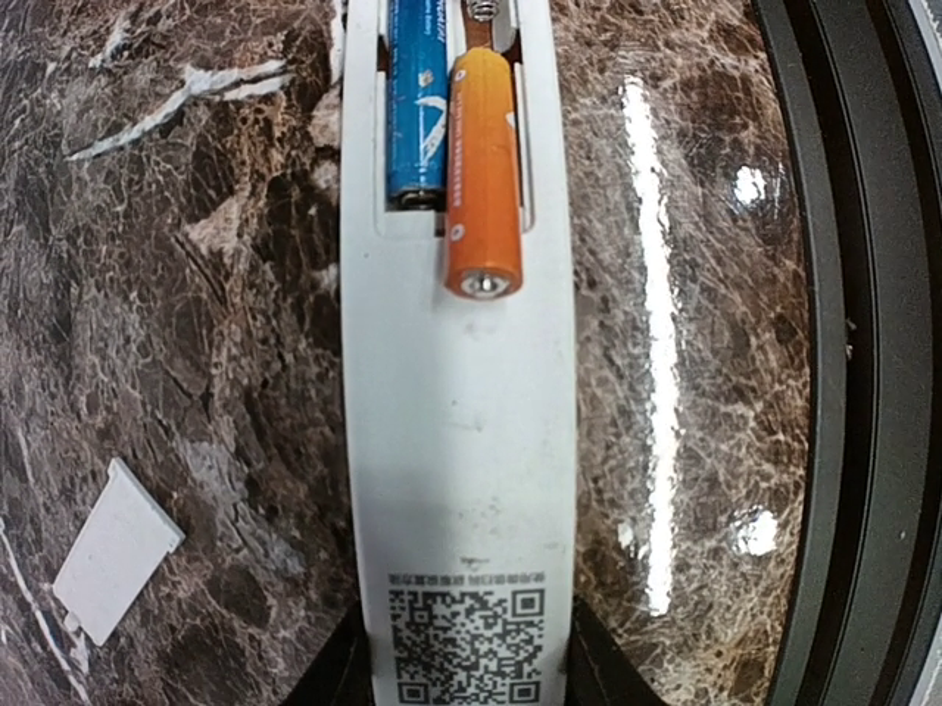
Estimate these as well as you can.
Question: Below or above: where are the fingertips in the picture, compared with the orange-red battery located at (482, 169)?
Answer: below

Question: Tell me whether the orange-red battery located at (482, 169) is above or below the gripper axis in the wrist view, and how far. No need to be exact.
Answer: up 8 centimetres

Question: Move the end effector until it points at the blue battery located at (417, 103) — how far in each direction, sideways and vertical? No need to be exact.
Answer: left 1 centimetre; up 9 centimetres

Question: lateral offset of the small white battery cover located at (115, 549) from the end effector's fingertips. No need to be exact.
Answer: left 9 centimetres

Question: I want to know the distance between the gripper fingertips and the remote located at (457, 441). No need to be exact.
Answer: 5 centimetres

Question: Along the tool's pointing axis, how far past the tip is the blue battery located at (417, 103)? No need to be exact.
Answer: 2 centimetres

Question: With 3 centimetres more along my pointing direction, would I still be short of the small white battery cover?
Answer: no

